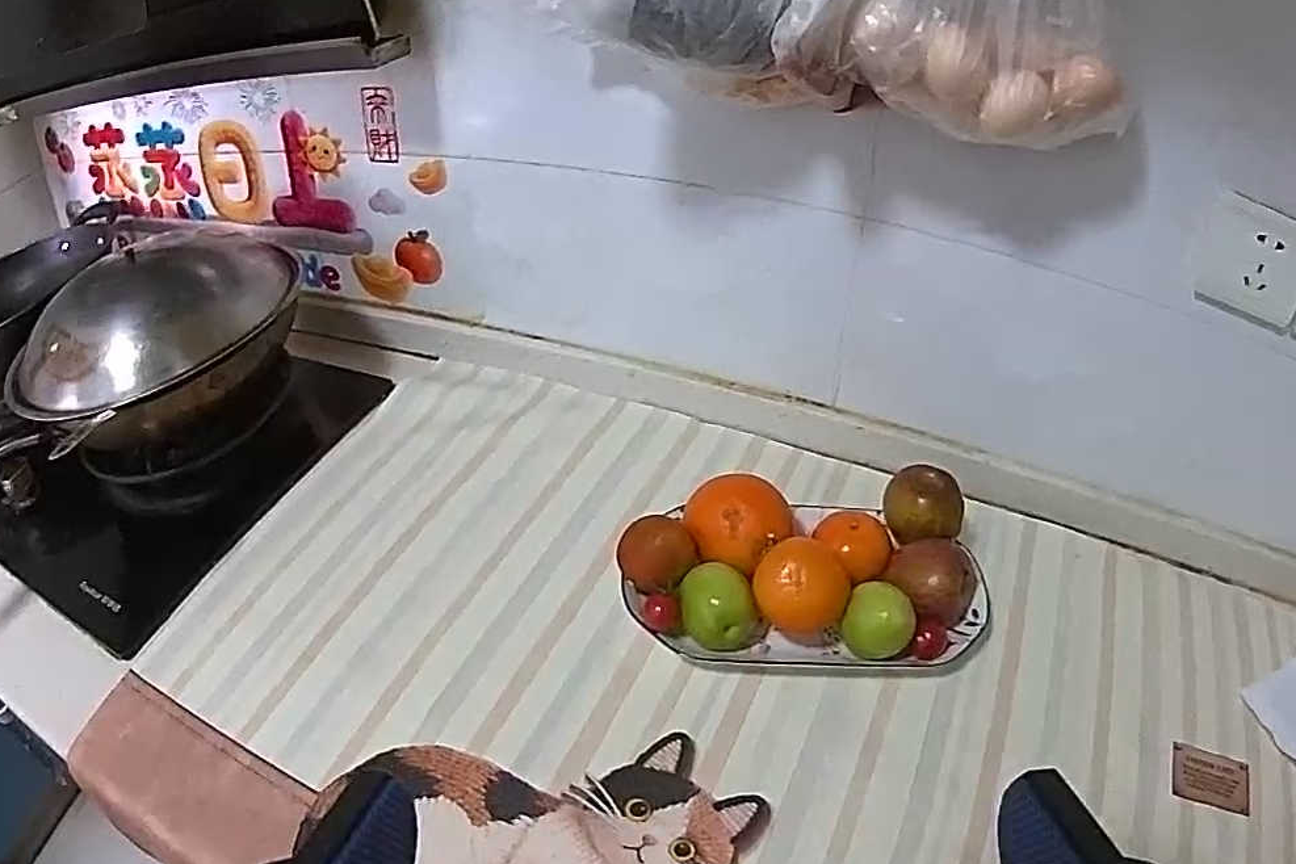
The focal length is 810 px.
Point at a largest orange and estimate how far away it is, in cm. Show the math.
Position in the image: (739, 521)
Opposite edges: (698, 554), (773, 486)
Apparent size = √((773 − 698)² + (554 − 486)²) = 101 px
Actual size ≈ 7.3 cm
Depth = focal length × actual size ÷ apparent size = 810 × 7.3 ÷ 101 = 58.5 cm
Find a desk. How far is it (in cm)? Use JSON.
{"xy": [487, 500], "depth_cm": 67.3}
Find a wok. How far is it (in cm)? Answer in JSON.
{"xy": [171, 330], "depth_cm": 55.9}
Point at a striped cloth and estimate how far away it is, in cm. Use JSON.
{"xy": [906, 842], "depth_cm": 47.3}
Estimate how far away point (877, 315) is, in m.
0.634
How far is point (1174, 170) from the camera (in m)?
0.453
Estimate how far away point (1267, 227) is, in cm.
44.3
